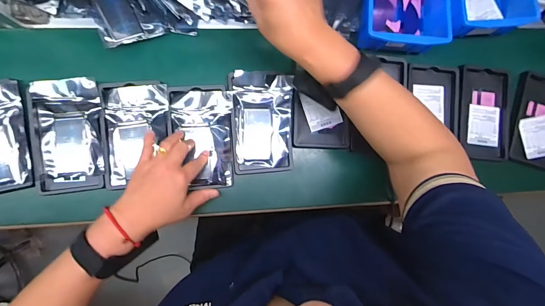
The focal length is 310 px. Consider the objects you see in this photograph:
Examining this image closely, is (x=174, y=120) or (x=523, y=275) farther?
(x=174, y=120)

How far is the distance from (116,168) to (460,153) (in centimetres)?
47.3

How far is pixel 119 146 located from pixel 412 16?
1.701ft

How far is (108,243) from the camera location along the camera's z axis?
0.36 meters

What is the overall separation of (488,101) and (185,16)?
0.53 meters

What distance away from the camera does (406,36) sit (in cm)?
49.3

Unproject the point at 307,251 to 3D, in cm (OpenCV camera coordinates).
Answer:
(3.7, 10.5, 32.8)

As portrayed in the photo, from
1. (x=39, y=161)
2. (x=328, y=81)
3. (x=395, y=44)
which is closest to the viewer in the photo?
(x=328, y=81)

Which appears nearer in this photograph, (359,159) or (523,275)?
(523,275)

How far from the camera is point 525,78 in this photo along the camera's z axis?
0.54m

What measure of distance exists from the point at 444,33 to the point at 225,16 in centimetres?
34.5

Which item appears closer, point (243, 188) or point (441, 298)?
point (441, 298)

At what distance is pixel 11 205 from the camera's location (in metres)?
0.45

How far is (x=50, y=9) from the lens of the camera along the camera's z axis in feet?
1.50

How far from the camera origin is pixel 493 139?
53.5cm

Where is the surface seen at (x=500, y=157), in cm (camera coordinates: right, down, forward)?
(39.5, 0.8, 53.3)

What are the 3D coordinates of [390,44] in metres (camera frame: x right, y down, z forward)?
(0.192, -0.176, 0.500)

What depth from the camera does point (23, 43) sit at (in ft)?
1.66

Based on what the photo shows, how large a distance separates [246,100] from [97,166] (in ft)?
0.80

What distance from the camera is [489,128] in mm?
539

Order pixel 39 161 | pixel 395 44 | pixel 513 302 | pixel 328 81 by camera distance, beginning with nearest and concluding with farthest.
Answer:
pixel 513 302
pixel 328 81
pixel 39 161
pixel 395 44

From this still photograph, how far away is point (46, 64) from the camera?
540 mm

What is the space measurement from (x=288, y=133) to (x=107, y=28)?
30.7 centimetres
